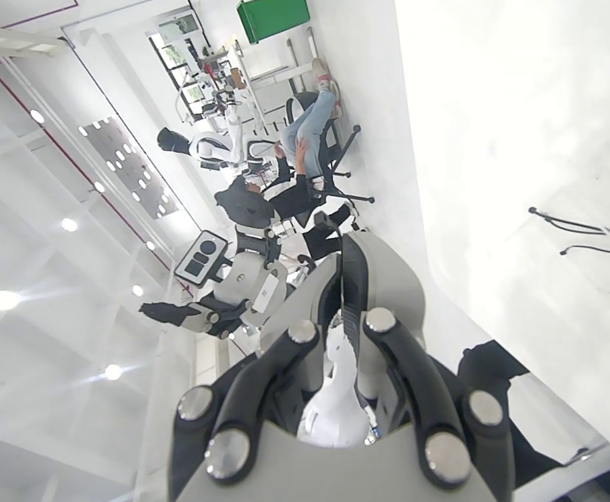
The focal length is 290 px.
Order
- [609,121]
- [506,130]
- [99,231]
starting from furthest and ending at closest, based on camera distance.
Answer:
1. [99,231]
2. [506,130]
3. [609,121]

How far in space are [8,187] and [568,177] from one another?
17.820ft

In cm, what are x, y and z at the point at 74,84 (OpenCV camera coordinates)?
(-365.8, -270.2, 520.2)

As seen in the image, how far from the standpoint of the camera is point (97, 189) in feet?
18.377

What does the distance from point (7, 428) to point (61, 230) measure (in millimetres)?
2438

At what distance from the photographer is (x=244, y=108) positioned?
2498 mm

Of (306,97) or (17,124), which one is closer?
(306,97)

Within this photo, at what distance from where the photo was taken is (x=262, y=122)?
8.235 feet

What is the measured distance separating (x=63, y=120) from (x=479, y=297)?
6862mm

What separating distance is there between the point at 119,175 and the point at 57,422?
13.301ft

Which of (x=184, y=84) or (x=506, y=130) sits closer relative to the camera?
(x=506, y=130)

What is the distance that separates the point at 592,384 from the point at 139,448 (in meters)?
4.776

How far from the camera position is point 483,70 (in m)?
0.254

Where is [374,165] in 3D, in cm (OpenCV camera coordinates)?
(55.6, -66.3, 218.8)

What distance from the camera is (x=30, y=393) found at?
321.9cm

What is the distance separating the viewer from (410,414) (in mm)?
66

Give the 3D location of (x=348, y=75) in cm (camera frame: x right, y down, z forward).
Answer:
(31.4, -120.3, 194.9)

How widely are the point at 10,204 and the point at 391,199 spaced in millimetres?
4471

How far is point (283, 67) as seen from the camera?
3078 mm

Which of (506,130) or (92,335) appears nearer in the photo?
(506,130)

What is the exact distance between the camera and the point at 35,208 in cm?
420.5

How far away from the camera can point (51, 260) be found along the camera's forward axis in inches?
158.62

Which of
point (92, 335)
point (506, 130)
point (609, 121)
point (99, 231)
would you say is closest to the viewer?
point (609, 121)
